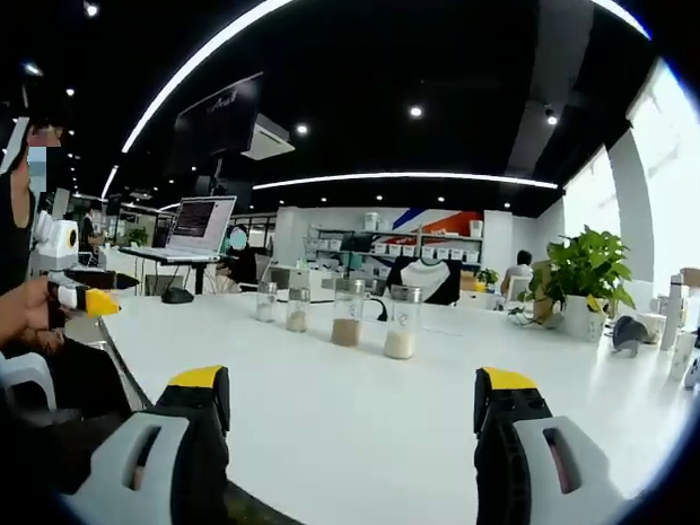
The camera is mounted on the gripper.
Question: Tell which is farther away: point (443,300) or point (551,331). Return JSON.
Answer: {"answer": "point (443,300)"}

Question: Looking at this photo, what's the depth of point (394,327)? Report lengths in centimeters. Return JSON.
Answer: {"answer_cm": 37.1}

Question: At what distance from the camera does point (251,323) appear? Report lengths in centimeters. Return JSON.
Answer: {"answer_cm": 46.5}

Question: I want to know how far point (353,447) is from point (395,405). Report lengths in centimeters. Return JSON.
Answer: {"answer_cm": 8.6}

Question: Distance from point (443,300) to point (251,323)? Report lengths in centimeters. Return JSON.
Answer: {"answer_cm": 98.9}

Question: closer one? point (369,176) / point (353,447)
Return JSON.
Answer: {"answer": "point (353,447)"}

Question: Give the depth of point (395,405) relative to the camera. Report lengths in centimeters. Return JSON.
Answer: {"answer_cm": 22.1}

Question: What's the straight distance from point (369,176) over to point (551,331)? Report lengths in centimeters. Return JSON.
Answer: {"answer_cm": 383.1}

